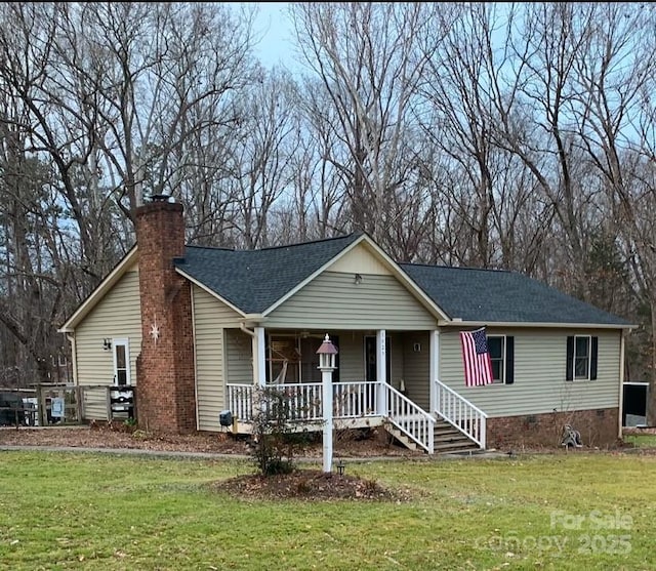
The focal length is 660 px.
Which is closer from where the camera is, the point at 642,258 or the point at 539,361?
the point at 539,361

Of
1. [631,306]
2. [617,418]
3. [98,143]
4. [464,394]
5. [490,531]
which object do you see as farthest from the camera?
[631,306]

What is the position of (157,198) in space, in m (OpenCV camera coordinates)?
(-3.92, -2.00, 15.12)

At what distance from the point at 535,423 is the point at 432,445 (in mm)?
5389

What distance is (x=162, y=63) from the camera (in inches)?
988

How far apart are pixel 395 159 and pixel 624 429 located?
14.5 meters

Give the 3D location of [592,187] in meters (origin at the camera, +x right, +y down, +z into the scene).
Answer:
(13.03, -4.84, 32.34)

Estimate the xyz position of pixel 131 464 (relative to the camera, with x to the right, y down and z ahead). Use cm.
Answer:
(-320, 292, 1071)

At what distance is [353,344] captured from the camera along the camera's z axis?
1650 cm

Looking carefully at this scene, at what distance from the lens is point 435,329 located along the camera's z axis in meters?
16.3

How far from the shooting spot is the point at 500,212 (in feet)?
105

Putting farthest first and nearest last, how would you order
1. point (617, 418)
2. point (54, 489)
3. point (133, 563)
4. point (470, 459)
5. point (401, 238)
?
point (401, 238), point (617, 418), point (470, 459), point (54, 489), point (133, 563)

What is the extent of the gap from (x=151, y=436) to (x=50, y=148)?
13012 millimetres

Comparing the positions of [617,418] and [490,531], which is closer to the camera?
[490,531]

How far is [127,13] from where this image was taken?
74.4 ft

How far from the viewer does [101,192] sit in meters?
27.5

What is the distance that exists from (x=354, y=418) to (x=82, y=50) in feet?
53.7

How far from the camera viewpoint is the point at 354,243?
14.7 metres

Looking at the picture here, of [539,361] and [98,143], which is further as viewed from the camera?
[98,143]

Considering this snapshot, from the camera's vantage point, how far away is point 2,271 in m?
29.1

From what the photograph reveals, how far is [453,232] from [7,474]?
26516 mm

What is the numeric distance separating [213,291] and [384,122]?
17769mm

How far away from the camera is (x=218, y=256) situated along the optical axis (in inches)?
634
